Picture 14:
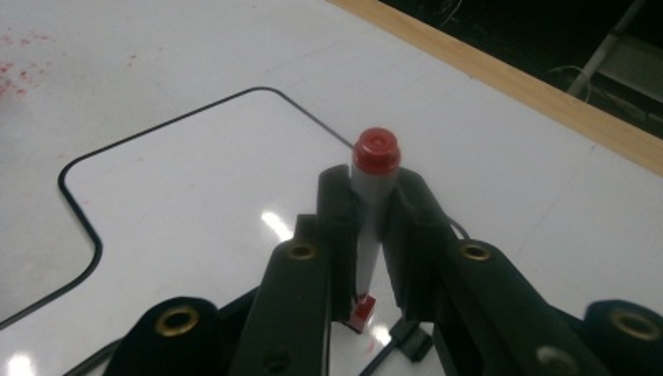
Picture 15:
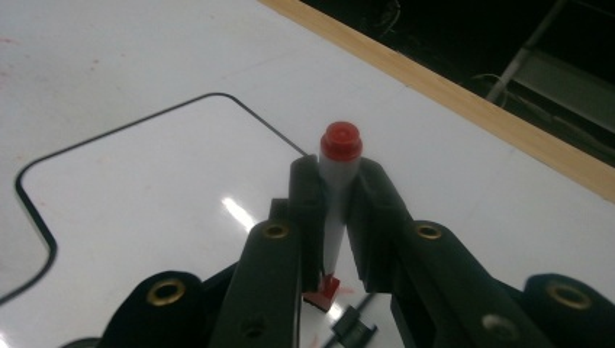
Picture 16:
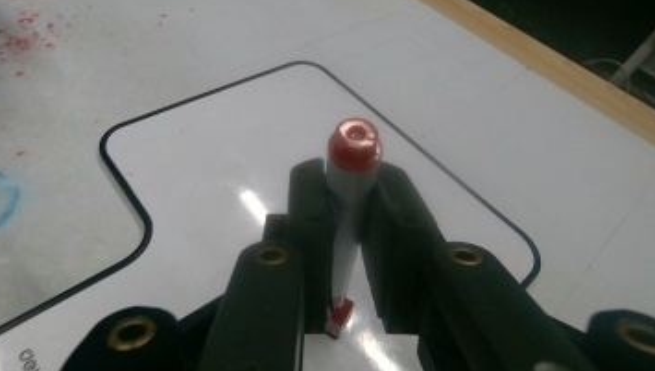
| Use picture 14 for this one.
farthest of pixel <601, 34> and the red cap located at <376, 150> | Pixel <601, 34>. |
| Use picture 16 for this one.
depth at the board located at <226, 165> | 21.9 cm. |
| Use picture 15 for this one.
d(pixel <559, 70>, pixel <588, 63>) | 8.8 cm. |
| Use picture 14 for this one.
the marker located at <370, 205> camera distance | 9.2 cm. |
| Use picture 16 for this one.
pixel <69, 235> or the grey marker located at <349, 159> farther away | Pixel <69, 235>. |
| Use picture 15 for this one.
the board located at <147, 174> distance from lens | 20.8 cm. |
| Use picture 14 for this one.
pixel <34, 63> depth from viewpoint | 28.6 cm. |
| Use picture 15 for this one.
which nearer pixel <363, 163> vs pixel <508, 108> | Pixel <363, 163>. |
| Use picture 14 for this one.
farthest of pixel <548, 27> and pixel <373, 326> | Pixel <548, 27>. |
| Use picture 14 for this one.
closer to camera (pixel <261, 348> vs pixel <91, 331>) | Pixel <261, 348>. |
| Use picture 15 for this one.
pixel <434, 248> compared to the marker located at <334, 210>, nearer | Pixel <434, 248>. |
